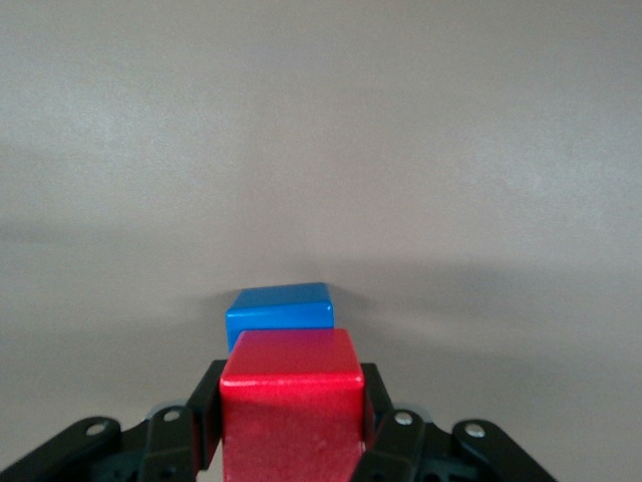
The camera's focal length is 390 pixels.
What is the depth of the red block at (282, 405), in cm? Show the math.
Real span ≈ 4.9 cm
Edge pixels: (223, 405), (362, 405)
Span in pixels = 362 - 223 = 139 px
Depth = focal length × real span / span in pixels = 390 × 4.9 / 139 = 13.7 cm
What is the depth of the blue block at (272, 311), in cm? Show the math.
Real span ≈ 4.9 cm
Edge pixels: (226, 322), (330, 299)
Span in pixels = √((330 - 226)² + (322 - 299)²) = 107 px
Depth = focal length × real span / span in pixels = 390 × 4.9 / 107 = 17.9 cm
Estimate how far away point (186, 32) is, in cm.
20.8
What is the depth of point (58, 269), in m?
0.214
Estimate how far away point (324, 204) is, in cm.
22.0
